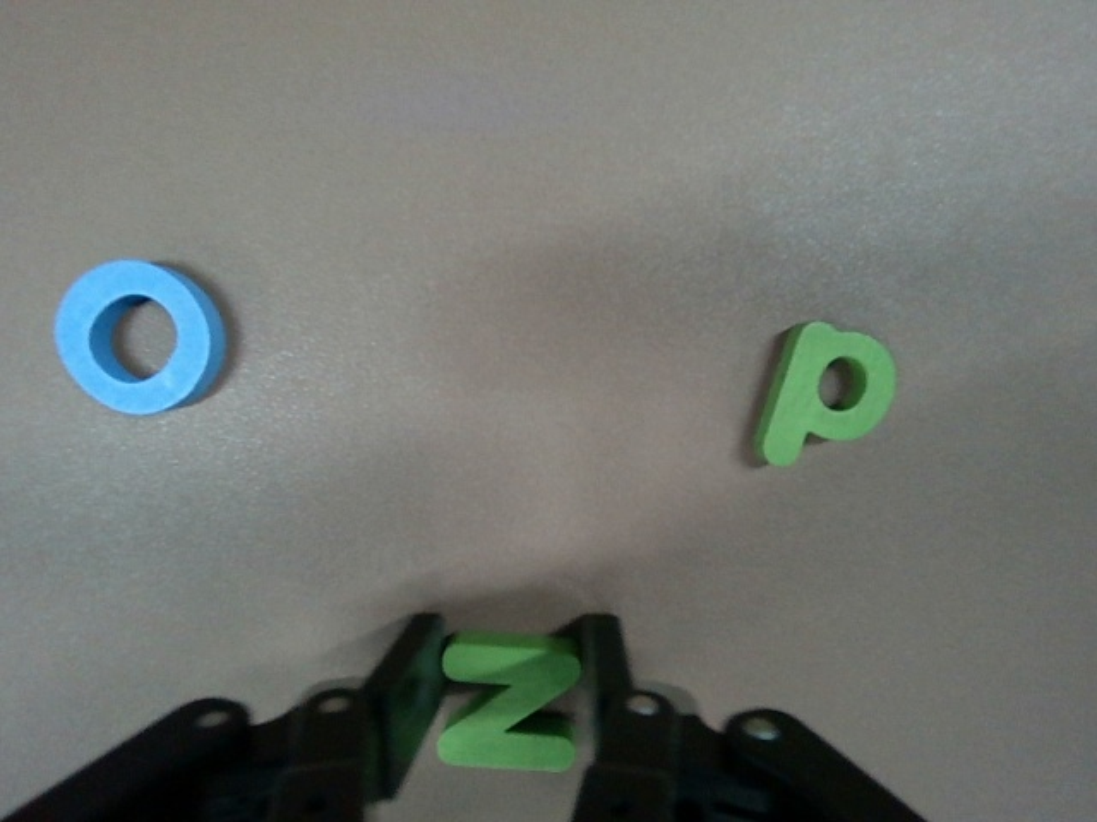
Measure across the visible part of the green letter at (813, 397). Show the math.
Real size ~ 2.5 cm
Edge pixels: (773, 384), (881, 419)
Apparent size = sqrt((881 - 773)**2 + (419 - 384)**2) = 114 px
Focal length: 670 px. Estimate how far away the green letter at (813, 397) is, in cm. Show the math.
Depth = focal length * real size / apparent size = 670 * 2.5 / 114 = 14.7 cm
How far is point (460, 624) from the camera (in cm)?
15.3
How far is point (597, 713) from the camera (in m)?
0.126
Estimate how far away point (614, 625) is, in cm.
15.1
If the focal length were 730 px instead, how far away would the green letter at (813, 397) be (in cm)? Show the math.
Depth = focal length * real size / apparent size = 730 * 2.5 / 114 = 16.0 cm
